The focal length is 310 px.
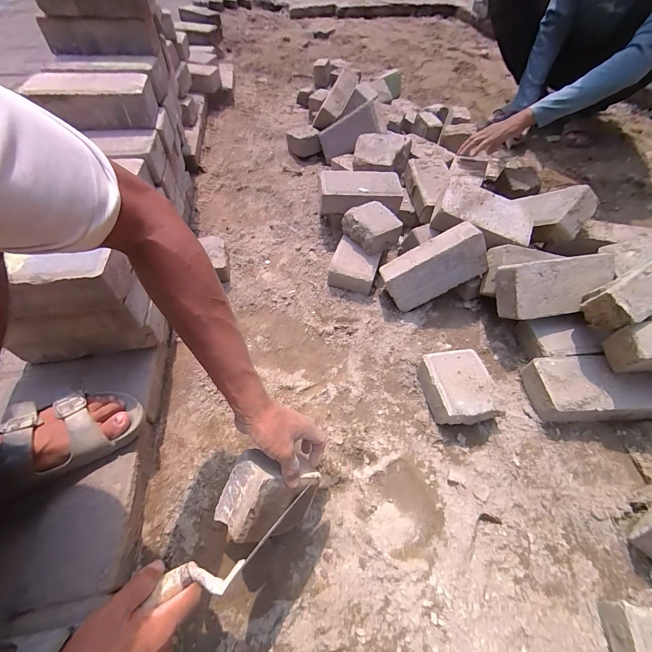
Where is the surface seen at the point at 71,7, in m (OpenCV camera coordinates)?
(-0.502, -0.627, 0.601)

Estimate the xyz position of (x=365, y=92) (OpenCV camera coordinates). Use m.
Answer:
(0.121, -0.714, 0.932)

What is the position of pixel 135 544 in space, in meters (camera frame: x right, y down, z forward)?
(-0.254, 0.290, 0.407)

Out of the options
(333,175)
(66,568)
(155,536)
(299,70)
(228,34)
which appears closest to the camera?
(66,568)

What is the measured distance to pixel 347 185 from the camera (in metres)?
0.739

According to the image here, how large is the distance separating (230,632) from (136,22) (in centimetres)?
107.9

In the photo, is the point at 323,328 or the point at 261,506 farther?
the point at 323,328

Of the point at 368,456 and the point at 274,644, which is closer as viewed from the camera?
the point at 274,644

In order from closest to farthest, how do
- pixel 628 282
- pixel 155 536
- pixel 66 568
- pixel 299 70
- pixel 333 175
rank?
pixel 66 568 → pixel 155 536 → pixel 628 282 → pixel 333 175 → pixel 299 70

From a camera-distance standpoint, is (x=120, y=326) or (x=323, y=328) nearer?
(x=120, y=326)

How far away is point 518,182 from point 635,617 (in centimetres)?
92.1

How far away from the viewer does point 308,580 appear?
411mm

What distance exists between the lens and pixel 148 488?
0.460 metres

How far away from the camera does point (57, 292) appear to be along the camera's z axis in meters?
0.390

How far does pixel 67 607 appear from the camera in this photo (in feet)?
1.118

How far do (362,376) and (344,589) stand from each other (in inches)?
12.65

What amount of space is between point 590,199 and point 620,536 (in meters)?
0.612

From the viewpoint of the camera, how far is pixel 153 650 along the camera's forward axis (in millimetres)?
264

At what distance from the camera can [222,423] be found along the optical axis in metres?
0.527

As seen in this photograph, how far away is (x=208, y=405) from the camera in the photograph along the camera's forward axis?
0.543m

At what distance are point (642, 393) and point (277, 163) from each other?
3.628 ft

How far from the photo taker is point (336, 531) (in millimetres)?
442

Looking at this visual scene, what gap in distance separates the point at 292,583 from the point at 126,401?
1.152 feet
